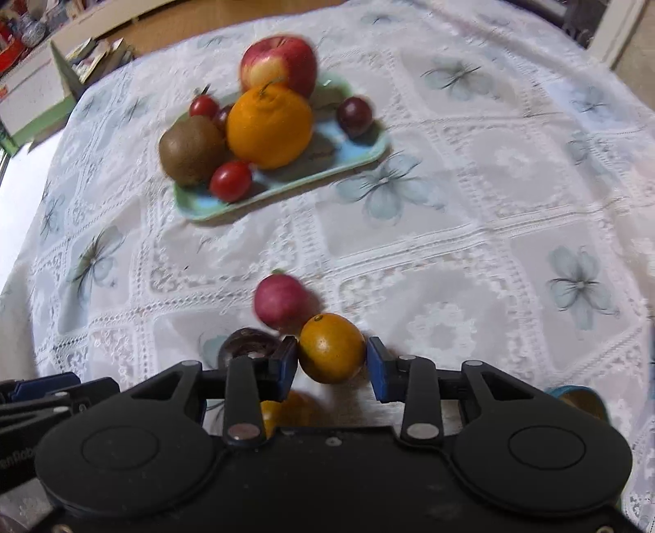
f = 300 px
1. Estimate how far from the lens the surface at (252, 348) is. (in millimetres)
About 168mm from the camera.
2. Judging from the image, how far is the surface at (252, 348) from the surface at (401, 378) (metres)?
The distance is about 0.101m.
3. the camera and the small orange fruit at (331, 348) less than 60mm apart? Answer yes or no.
no
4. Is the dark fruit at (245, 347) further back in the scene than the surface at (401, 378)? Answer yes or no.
yes
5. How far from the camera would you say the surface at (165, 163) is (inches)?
The camera is 8.3in from the surface at (165, 163).
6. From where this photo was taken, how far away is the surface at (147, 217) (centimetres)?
22.4cm from the camera.
